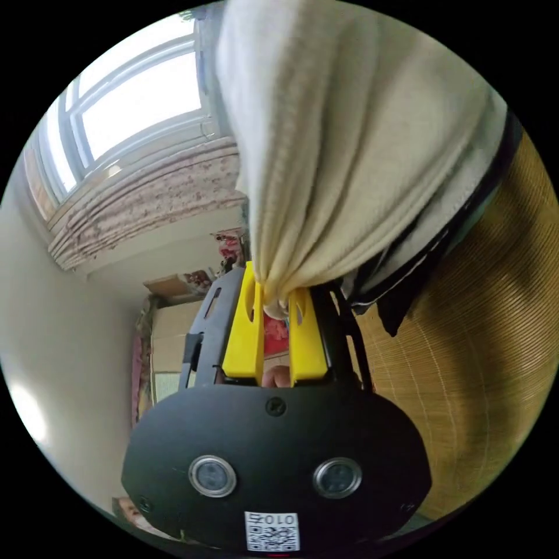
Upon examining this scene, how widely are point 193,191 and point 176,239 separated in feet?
2.361

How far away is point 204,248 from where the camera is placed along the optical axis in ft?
6.366

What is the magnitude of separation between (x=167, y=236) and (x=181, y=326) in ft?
4.449

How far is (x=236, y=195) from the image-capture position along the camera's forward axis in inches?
48.95

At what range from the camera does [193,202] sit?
3.957 ft

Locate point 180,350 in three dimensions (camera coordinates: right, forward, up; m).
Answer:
(-1.455, 2.003, -0.906)

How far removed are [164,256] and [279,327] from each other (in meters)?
1.781

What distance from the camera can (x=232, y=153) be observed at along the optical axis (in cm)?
106.1

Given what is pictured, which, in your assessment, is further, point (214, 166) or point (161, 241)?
point (161, 241)

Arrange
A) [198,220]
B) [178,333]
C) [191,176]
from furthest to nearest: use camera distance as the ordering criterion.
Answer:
[178,333]
[198,220]
[191,176]

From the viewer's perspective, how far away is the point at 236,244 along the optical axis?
1921 mm

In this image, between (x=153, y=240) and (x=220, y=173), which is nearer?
(x=220, y=173)

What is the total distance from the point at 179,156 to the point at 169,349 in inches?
94.63

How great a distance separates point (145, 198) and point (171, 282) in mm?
1508

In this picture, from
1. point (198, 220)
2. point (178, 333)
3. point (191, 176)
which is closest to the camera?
point (191, 176)

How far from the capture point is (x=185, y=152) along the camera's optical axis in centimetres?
98.1

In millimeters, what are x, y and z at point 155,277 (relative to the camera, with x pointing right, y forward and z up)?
(-1965, 2119, 144)

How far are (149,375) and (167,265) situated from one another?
168.3cm

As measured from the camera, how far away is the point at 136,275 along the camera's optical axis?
6.424 feet

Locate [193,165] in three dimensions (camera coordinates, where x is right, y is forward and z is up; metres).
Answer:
(-0.755, 1.049, 1.018)

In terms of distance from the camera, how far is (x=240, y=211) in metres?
1.487

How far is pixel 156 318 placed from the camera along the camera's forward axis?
2248mm
